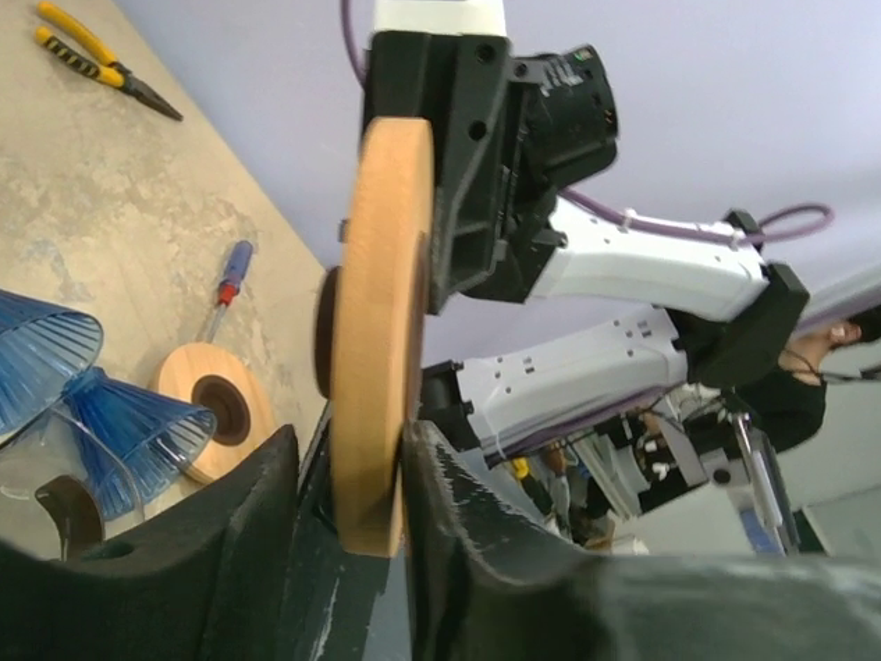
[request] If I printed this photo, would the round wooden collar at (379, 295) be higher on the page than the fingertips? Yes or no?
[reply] Yes
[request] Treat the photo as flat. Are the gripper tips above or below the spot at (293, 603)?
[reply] Above
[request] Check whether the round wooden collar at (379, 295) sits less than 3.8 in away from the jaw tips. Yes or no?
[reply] Yes
